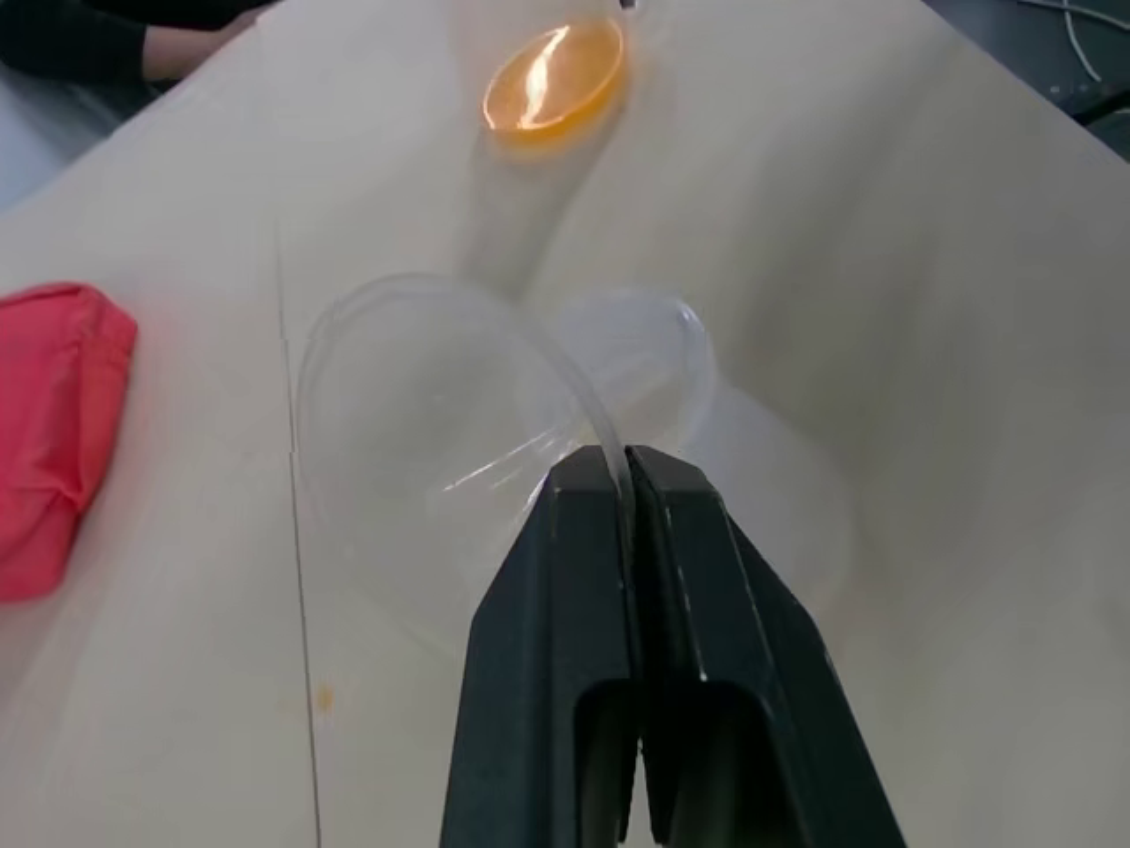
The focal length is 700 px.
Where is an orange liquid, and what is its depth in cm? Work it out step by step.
Pixel: (551, 80)
Endpoints: (492, 131), (624, 37)
Size in the image = √((624 − 492)² + (131 − 37)²) = 162 px
Physical size ≈ 9.8 cm
Distance from the camera = focal length × physical size ÷ size in the image = 700 × 9.8 ÷ 162 = 42.3 cm
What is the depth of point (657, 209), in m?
0.366
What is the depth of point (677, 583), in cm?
6.6
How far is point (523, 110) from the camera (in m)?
0.438
